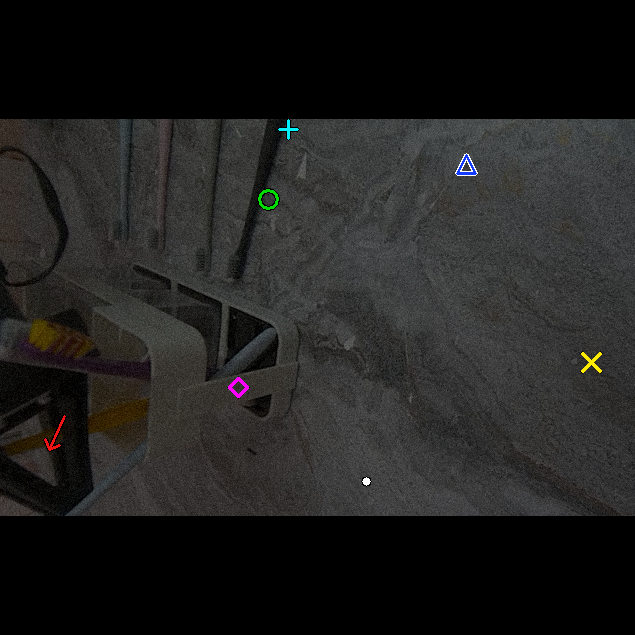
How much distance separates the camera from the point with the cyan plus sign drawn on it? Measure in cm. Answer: approximately 34.0 centimetres
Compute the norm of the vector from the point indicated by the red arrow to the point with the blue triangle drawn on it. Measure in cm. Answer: approximately 28.2 centimetres
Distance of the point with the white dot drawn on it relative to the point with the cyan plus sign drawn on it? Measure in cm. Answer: approximately 26.0 centimetres
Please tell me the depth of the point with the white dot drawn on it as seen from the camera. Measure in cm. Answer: approximately 30.7 centimetres
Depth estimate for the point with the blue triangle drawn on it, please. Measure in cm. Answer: approximately 24.0 centimetres
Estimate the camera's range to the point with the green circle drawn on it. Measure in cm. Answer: approximately 36.0 centimetres
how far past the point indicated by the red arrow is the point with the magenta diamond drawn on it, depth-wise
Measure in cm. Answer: approximately 4.3 centimetres
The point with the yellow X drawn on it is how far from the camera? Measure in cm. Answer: approximately 19.6 centimetres
